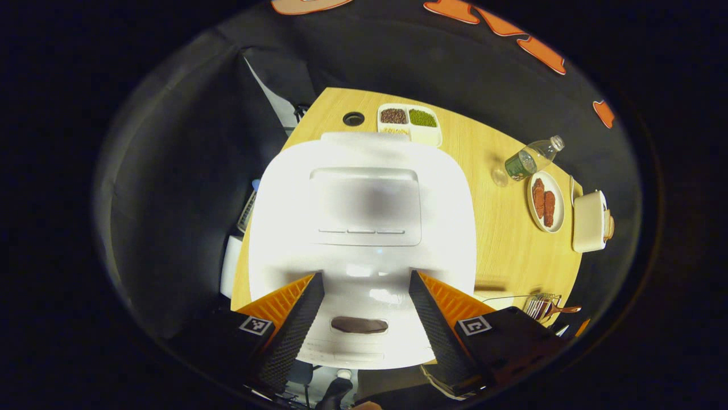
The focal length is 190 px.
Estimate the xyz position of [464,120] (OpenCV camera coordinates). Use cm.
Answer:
(29.4, -29.0, 42.0)

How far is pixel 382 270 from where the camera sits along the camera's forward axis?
6.30 inches

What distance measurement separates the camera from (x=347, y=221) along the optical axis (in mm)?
173

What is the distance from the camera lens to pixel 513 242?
32.7 centimetres

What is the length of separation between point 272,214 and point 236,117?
2.322 ft

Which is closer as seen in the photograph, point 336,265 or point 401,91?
point 336,265

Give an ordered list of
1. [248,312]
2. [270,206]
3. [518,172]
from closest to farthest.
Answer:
[248,312], [270,206], [518,172]

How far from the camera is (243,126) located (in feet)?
1.972

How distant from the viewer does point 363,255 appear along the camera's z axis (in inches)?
6.45

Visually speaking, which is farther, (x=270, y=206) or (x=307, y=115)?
(x=307, y=115)

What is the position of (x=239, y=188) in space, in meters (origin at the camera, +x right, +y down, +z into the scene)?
(-0.626, -0.107, 0.745)

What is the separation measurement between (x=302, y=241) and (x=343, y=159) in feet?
0.350

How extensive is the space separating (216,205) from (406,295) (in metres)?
0.824

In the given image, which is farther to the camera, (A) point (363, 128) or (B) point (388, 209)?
(A) point (363, 128)

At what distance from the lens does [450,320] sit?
7.6cm

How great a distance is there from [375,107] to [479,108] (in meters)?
0.312

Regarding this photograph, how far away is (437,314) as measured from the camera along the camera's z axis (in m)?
0.086

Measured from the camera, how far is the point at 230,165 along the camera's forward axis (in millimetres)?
623

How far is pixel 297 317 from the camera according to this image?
0.089 metres

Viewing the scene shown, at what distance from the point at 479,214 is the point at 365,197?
0.311m

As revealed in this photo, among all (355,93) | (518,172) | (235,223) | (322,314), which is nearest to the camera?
(322,314)

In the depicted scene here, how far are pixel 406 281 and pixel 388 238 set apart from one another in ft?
0.166

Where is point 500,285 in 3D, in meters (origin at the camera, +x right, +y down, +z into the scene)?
(0.318, 0.207, 0.301)
